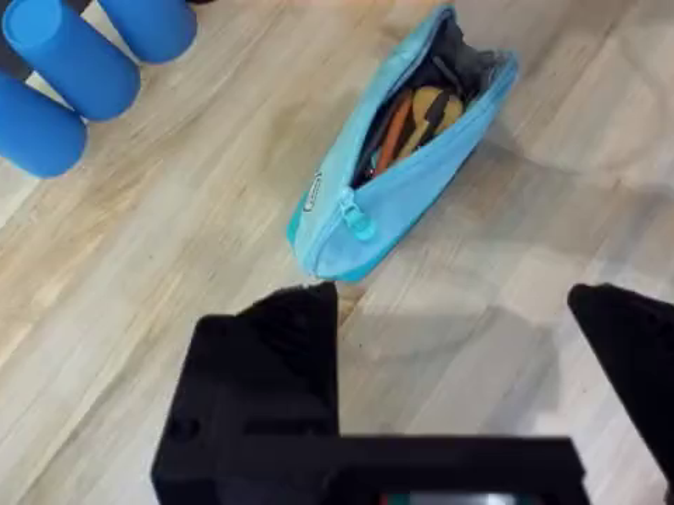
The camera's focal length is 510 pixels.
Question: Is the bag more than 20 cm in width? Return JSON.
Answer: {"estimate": false}

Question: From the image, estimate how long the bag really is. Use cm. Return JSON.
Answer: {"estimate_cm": 23}

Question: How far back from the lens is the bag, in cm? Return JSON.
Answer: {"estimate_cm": 36}

